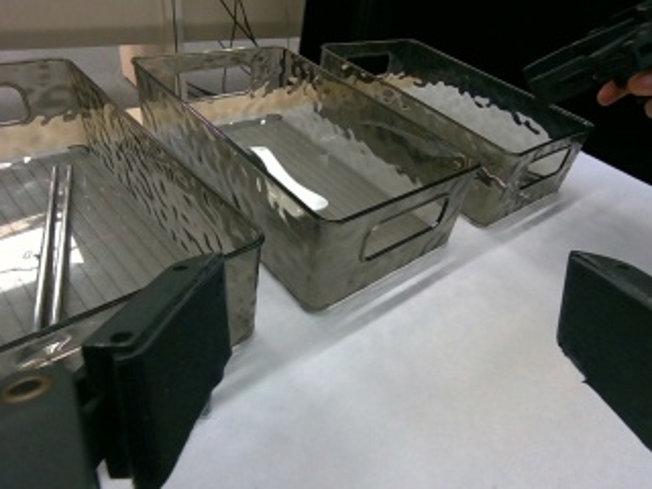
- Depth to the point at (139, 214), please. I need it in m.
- 0.340 m
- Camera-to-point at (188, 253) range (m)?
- 0.311 m
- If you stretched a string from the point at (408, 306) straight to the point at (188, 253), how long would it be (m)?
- 0.156 m
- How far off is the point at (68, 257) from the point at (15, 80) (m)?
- 0.151 m
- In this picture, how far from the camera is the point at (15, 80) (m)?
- 0.343 m
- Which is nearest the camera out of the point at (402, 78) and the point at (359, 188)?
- the point at (359, 188)
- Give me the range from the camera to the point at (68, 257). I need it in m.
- 0.298 m
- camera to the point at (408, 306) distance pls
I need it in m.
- 0.307 m
